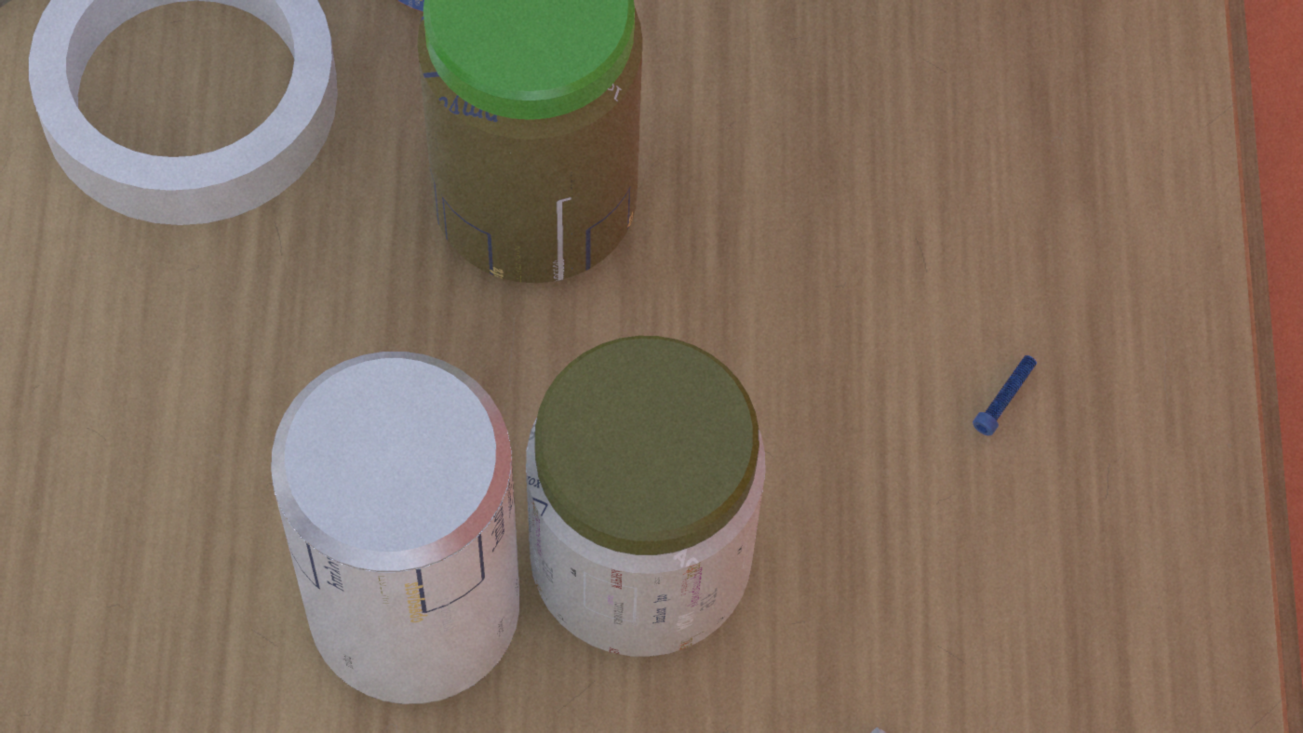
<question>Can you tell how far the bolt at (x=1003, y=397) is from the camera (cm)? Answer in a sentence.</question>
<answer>The depth is 90.7 cm.</answer>
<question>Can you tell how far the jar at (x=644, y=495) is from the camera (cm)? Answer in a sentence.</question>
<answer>The depth is 79.0 cm.</answer>
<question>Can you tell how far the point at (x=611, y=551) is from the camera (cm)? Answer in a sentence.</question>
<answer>The depth is 80.1 cm.</answer>
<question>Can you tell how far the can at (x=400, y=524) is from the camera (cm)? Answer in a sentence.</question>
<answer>The depth is 75.9 cm.</answer>
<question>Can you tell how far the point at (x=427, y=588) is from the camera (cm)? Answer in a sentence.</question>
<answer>The depth is 77.4 cm.</answer>
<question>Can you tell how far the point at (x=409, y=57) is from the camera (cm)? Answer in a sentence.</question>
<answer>The depth is 96.4 cm.</answer>
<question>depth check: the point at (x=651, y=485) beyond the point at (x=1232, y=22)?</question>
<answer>No.</answer>
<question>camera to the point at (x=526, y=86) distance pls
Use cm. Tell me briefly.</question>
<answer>82.0 cm.</answer>
